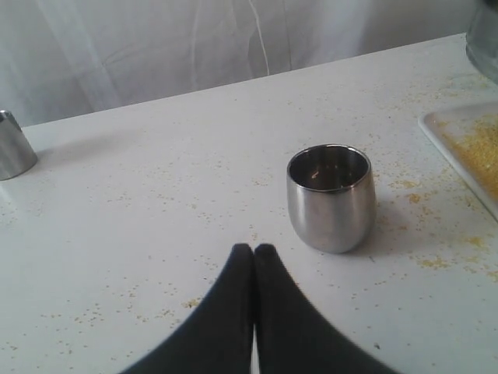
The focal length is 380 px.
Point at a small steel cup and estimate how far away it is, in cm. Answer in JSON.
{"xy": [331, 199], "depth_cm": 28.3}
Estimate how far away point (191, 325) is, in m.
0.075
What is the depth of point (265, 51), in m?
0.757
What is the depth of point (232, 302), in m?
0.083
